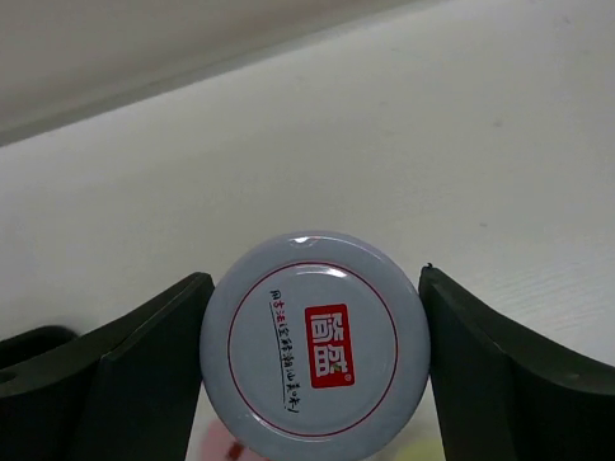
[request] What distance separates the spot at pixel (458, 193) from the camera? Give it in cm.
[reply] 38 cm.
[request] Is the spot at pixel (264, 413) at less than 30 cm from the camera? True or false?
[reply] True.
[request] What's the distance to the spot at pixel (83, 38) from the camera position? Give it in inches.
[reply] 18 in.
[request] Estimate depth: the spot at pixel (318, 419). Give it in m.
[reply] 0.13 m.
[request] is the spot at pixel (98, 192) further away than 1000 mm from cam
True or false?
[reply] False.
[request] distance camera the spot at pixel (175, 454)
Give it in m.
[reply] 0.12 m.
